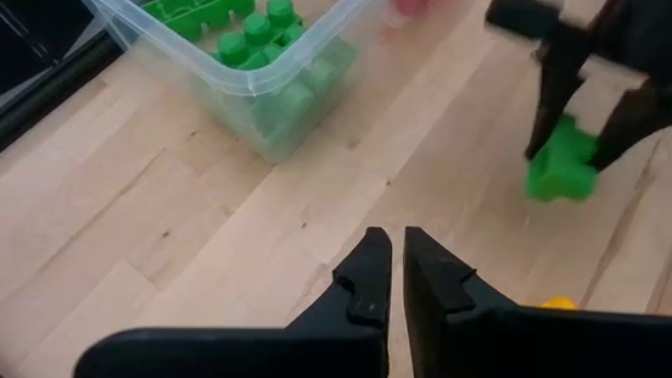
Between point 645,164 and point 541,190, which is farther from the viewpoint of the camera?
point 645,164

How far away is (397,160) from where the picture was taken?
36.7 centimetres

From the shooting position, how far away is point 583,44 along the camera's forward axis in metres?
0.239

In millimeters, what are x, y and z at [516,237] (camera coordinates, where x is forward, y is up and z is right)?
(341, -42, 158)

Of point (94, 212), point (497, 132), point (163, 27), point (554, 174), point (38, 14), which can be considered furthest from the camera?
point (38, 14)

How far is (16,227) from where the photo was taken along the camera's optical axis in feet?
1.111

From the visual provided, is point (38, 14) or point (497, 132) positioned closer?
point (497, 132)

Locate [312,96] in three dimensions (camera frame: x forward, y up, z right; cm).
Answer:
(32.2, 7.5, -1.9)

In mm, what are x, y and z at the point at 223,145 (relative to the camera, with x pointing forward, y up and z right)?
(370, 40, -105)

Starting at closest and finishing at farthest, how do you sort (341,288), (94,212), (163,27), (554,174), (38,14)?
(341,288) < (163,27) < (554,174) < (94,212) < (38,14)

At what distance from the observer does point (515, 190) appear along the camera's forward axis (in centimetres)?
35.8

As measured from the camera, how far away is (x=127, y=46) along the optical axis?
0.387 m

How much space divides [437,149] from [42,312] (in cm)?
36.0

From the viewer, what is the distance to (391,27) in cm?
43.1

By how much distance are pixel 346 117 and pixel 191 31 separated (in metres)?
0.180

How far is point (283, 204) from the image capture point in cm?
34.9

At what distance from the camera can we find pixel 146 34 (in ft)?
0.778

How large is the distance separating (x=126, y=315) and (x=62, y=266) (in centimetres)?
7.1

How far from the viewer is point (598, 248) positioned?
33.9 cm

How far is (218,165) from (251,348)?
33.8 centimetres

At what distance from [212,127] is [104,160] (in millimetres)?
101

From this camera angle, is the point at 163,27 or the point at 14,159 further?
the point at 14,159

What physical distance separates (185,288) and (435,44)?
13.57 inches
